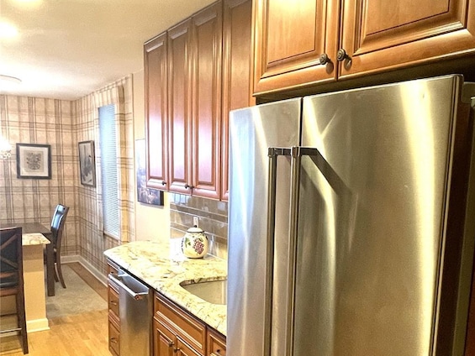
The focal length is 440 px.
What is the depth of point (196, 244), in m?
2.951
